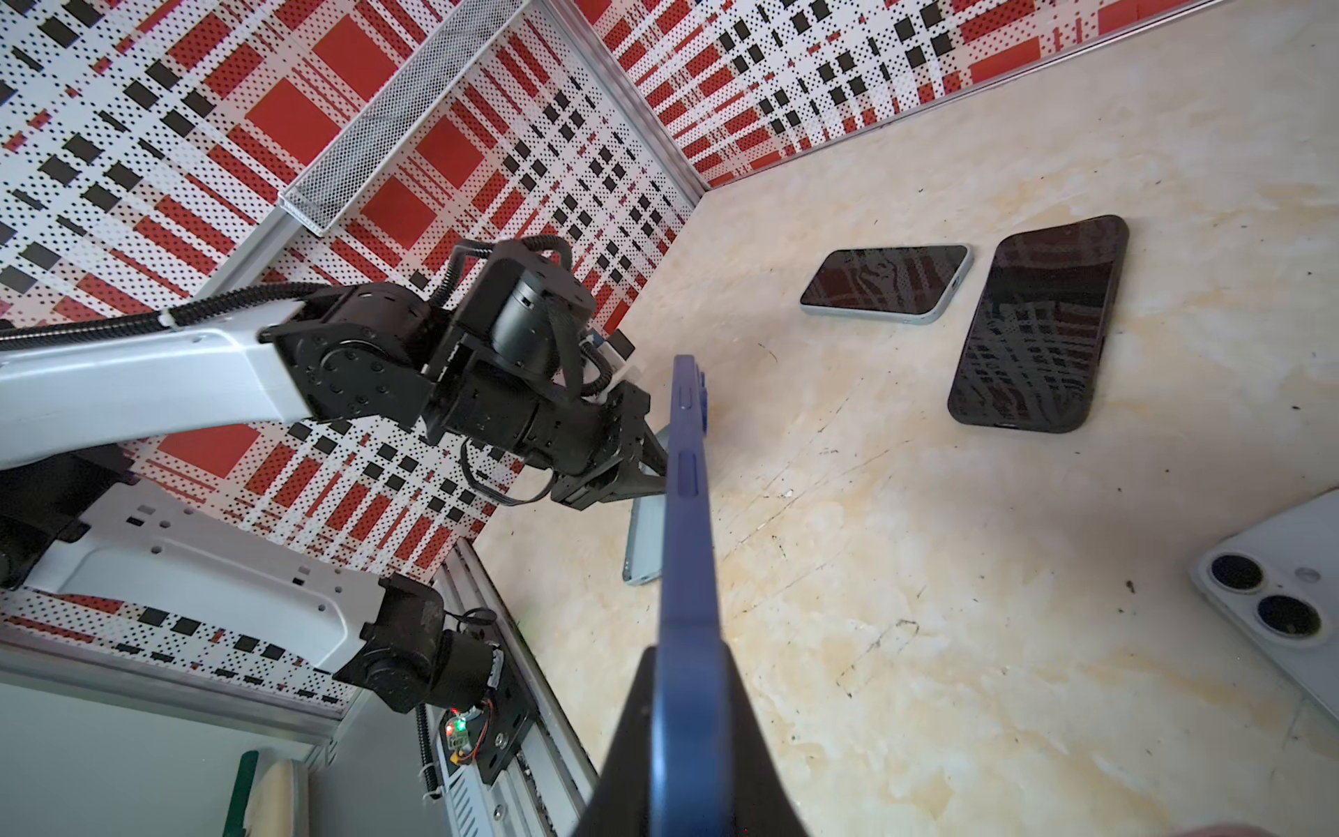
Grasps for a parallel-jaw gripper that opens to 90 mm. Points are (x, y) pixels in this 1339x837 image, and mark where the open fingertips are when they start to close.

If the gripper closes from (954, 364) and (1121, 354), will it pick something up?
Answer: Yes

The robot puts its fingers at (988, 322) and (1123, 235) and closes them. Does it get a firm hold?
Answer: No

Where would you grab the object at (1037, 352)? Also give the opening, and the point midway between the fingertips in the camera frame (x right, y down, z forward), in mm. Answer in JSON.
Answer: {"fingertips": [[964, 331], [1130, 324]], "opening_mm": 90, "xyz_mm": [238, -50, 311]}

